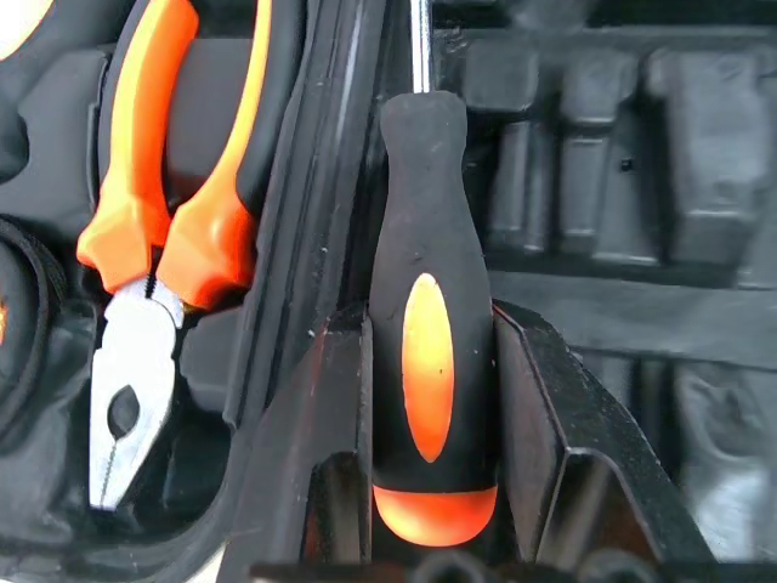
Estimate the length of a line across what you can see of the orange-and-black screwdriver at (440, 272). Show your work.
Actual size ~ 1.9 cm
Edge pixels: (373, 274), (486, 271)
Size in pixels = sqrt((486 - 373)**2 + (274 - 271)**2) = 113 px
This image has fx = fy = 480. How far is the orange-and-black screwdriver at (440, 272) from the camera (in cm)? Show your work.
Distance from the camera = focal length * actual size / size in pixels = 480 * 1.9 / 113 = 8.1 cm
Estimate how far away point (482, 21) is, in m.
0.13
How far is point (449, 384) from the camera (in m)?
0.07
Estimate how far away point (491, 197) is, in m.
0.11
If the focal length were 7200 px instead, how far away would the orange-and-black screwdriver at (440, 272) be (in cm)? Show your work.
Distance from the camera = focal length * actual size / size in pixels = 7200 * 1.9 / 113 = 121.1 cm
